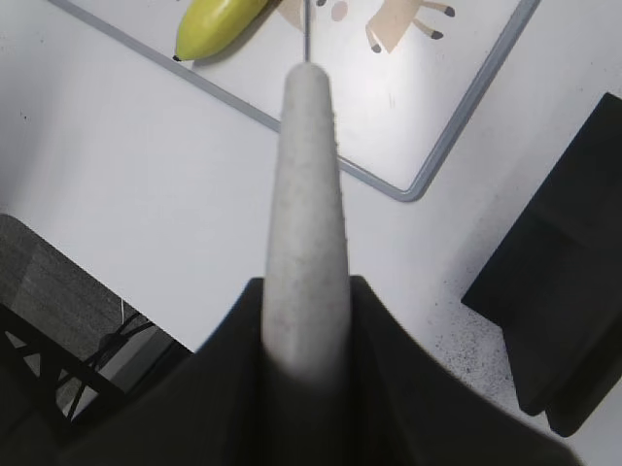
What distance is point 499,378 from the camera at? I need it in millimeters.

327 millimetres

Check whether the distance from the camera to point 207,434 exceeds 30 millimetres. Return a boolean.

true

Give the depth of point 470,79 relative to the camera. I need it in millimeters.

304 millimetres

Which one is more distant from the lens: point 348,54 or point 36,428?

point 36,428

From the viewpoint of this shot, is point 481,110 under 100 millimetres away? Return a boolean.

false

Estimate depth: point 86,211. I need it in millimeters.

420 millimetres

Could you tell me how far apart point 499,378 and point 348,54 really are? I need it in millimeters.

244 millimetres

